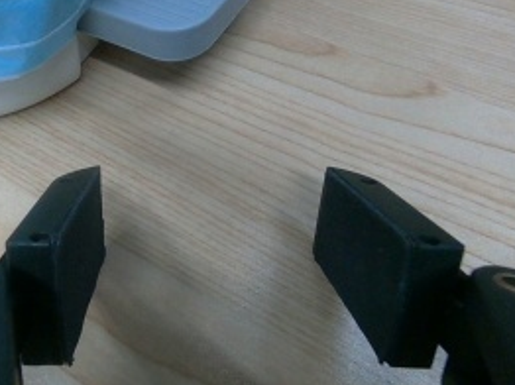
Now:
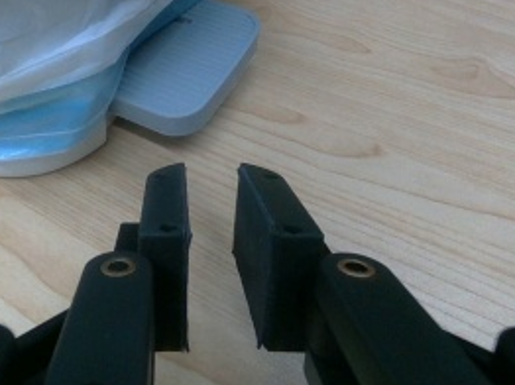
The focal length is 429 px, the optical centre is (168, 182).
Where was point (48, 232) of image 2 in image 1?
[1, 192]
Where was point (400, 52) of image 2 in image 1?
out of view
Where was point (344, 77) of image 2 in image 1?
[385, 1]
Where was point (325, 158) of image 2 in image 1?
[365, 98]
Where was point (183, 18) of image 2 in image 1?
out of view
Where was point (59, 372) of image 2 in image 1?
on the gripper
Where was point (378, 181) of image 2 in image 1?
[436, 127]
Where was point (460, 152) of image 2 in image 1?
out of view
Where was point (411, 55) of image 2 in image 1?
out of view
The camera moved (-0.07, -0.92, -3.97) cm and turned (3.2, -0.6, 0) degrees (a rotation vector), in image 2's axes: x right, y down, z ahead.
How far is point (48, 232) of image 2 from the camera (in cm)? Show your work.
Match in image 1: (1, 192)
Lens distortion: small
Without the rotation = (1, 192) rotated by (-3.2, 0.6, 0) degrees = (6, 216)
Disparity in x = 6 - 48 = -42 px
Pixels from centre = 6 - 168 = -162 px
Depth = (focal length * move right - pixels from centre * move ahead) / disparity = (429 * (-0.07) - (-162) * (-3.97)) / (-42) = (-30.03 - 643.14) / (-42) = -673.17 / (-42) = 16.0 cm
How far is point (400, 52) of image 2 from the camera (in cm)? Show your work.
Match in image 1: out of view, so can't triangulate
Estimated depth ~ 20.8 cm
